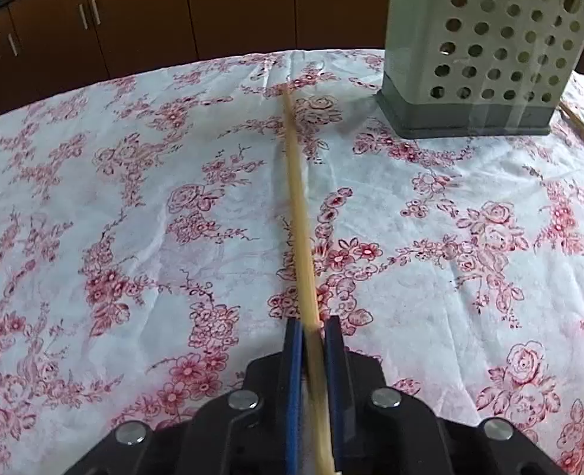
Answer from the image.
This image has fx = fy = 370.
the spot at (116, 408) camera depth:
113mm
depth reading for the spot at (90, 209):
179mm
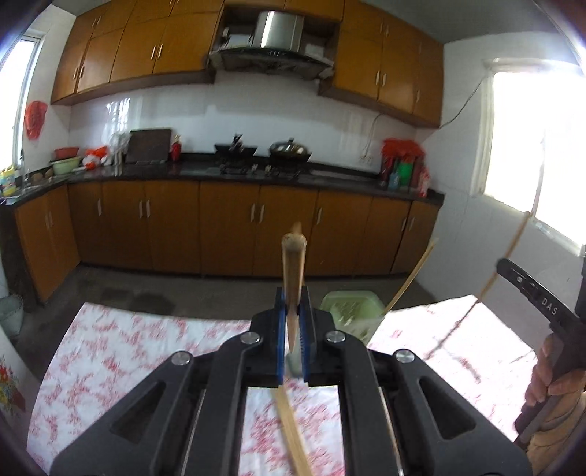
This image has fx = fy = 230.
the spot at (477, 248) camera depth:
1286mm
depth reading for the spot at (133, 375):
257mm
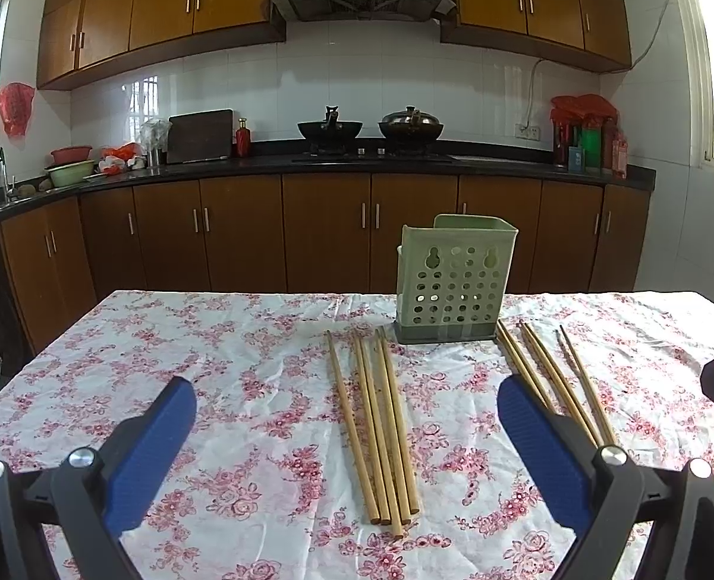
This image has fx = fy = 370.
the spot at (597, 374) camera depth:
353mm
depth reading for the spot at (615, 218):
1521mm
